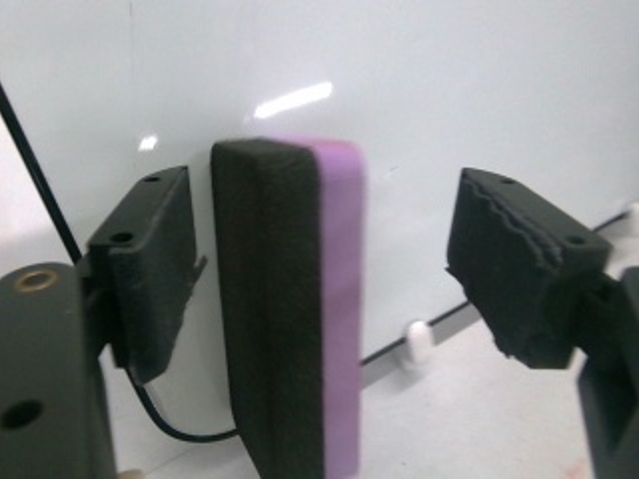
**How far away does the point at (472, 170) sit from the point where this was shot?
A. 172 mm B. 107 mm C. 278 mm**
B. 107 mm

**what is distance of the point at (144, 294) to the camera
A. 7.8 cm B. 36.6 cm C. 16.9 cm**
A. 7.8 cm

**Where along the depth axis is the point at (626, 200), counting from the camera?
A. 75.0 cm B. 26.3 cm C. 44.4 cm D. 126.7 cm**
B. 26.3 cm

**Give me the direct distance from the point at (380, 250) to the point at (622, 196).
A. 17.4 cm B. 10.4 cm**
A. 17.4 cm

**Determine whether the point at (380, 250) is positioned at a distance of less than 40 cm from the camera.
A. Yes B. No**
A. Yes

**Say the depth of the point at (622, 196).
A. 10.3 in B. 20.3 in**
A. 10.3 in

